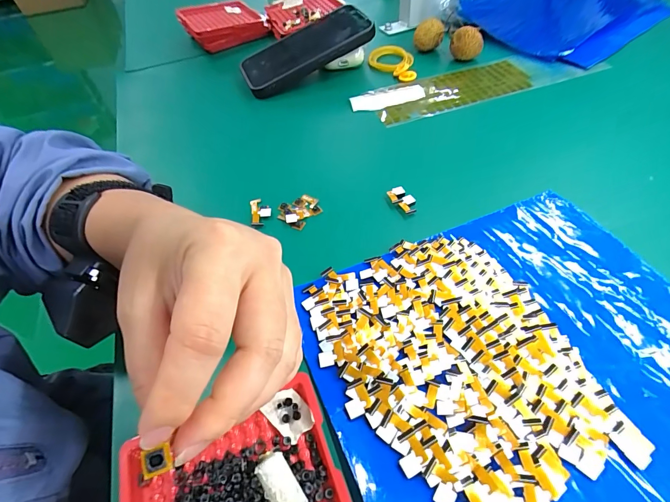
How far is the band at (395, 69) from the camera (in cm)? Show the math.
Edge pixels: (370, 52), (417, 75)
Actual size ≈ 6.4 cm
Apparent size = sqrt((417 - 370)^2 + (75 - 52)^2) = 52 px
Focal length ≈ 350 px
Distance from the camera = focal length * actual size / apparent size = 350 * 6.4 / 52 = 43.1 cm
